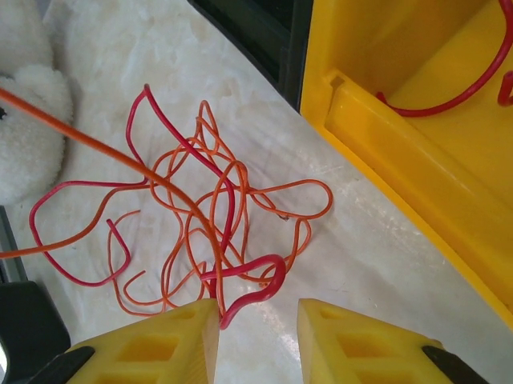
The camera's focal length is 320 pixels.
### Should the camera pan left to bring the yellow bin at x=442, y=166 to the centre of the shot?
no

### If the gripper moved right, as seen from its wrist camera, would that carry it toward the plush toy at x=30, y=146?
no

